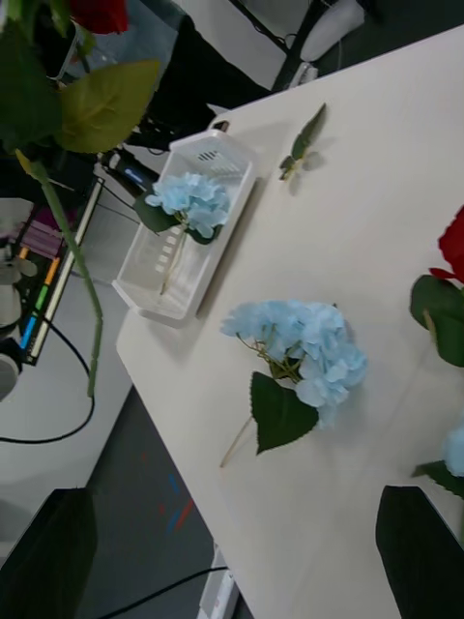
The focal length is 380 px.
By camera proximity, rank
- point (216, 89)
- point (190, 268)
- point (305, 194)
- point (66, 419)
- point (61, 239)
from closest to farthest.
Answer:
1. point (305, 194)
2. point (190, 268)
3. point (216, 89)
4. point (61, 239)
5. point (66, 419)

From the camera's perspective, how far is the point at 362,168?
51.3cm

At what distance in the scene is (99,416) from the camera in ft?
9.070

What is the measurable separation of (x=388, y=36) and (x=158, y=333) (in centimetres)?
179.5

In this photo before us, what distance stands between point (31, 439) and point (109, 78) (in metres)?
2.888

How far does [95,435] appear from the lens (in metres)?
2.812

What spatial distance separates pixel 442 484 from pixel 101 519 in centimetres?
284.0

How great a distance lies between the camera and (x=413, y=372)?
0.364m

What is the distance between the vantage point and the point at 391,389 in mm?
376

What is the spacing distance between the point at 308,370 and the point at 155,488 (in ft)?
6.655

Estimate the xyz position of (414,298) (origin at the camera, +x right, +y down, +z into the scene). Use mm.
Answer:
(171, -11, 346)

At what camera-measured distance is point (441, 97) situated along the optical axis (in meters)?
0.441

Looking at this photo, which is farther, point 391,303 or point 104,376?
point 104,376

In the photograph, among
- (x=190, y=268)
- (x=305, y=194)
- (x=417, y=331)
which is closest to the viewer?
(x=417, y=331)

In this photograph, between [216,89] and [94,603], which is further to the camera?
[94,603]

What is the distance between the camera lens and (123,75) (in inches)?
7.87

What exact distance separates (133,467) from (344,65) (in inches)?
103.14

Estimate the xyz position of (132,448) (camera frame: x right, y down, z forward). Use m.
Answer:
(-0.629, 0.919, 2.532)

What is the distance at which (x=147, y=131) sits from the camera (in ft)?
3.702

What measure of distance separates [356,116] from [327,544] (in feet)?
1.837

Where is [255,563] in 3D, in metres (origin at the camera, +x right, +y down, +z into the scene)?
(0.034, 0.298, 0.443)

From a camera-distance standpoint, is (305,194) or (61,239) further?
(61,239)

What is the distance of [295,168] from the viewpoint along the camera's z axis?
64.0cm
